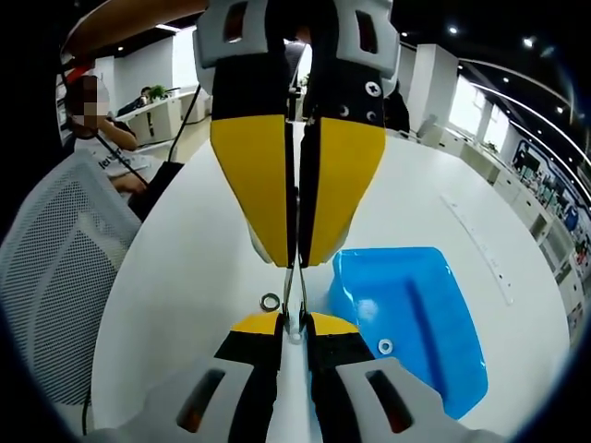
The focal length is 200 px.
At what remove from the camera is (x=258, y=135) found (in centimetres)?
4.9

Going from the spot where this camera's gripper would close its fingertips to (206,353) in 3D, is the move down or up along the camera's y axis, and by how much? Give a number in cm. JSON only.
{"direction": "down", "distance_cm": 4.7}

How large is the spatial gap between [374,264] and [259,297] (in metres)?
0.112

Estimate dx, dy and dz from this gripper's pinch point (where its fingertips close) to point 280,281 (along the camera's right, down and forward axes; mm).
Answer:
(-21, -5, 64)

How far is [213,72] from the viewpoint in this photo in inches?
1.73

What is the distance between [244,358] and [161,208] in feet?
0.934

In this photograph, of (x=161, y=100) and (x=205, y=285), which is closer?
(x=205, y=285)

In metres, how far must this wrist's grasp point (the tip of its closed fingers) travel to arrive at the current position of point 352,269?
0.065

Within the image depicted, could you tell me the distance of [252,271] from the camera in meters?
0.195

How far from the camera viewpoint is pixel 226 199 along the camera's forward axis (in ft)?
0.916

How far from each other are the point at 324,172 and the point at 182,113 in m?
4.404

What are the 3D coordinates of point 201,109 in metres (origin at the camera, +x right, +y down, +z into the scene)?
(-2.069, -2.520, 3.314)

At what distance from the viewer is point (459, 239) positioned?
26.1 cm

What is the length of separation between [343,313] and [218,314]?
11.1 cm

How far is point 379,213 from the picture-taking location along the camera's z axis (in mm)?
288

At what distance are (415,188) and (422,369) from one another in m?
0.361

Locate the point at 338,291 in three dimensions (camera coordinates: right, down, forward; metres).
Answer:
(0.032, 0.051, 0.144)

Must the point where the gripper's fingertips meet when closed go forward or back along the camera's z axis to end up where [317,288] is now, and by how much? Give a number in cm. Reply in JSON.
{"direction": "forward", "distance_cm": 6.2}

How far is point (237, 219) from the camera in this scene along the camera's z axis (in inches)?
9.86

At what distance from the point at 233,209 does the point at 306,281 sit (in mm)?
145

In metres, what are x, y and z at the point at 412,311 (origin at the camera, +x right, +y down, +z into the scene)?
(0.121, 0.091, 0.166)

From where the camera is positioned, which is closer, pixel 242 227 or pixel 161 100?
pixel 242 227

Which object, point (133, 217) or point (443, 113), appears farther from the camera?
point (443, 113)

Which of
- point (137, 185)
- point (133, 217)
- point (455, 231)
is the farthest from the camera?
point (137, 185)

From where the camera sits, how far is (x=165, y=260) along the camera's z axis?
18.8 centimetres

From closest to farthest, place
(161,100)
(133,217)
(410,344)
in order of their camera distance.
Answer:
(410,344) → (133,217) → (161,100)

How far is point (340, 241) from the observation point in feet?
0.210
